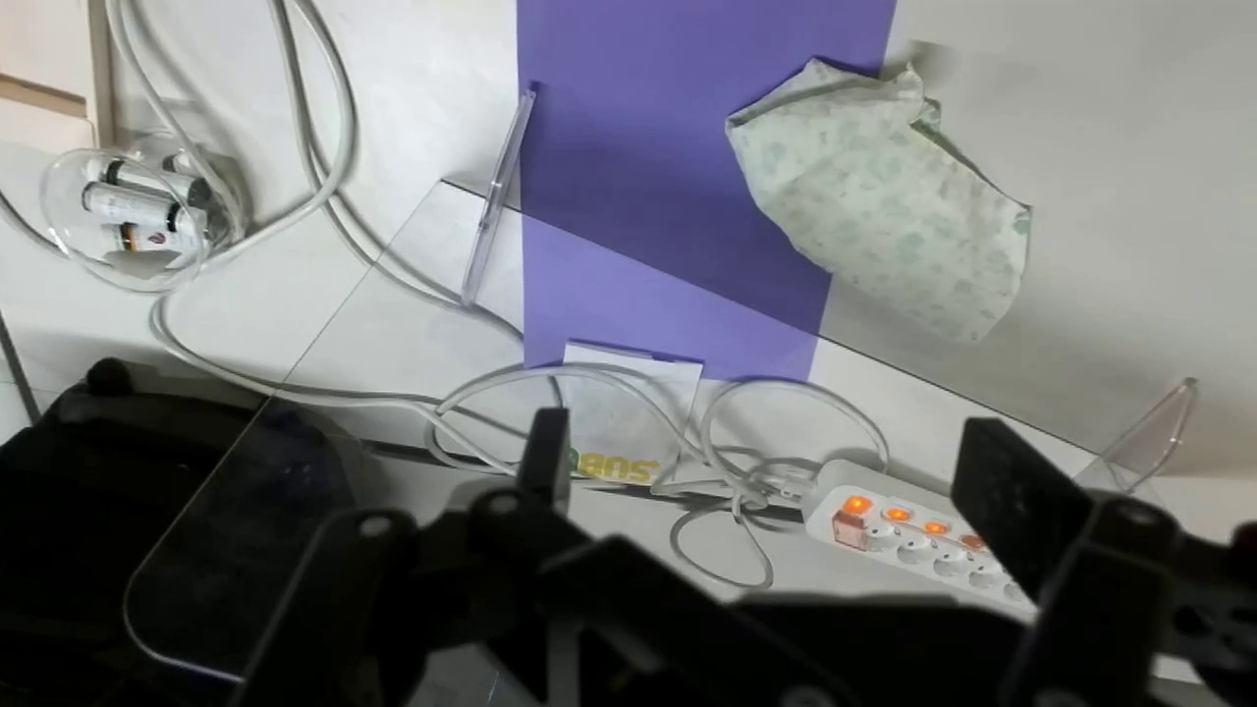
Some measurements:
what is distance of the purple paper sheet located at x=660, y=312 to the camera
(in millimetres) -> About 628 mm
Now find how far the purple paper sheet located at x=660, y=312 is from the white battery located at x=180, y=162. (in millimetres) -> About 399 mm
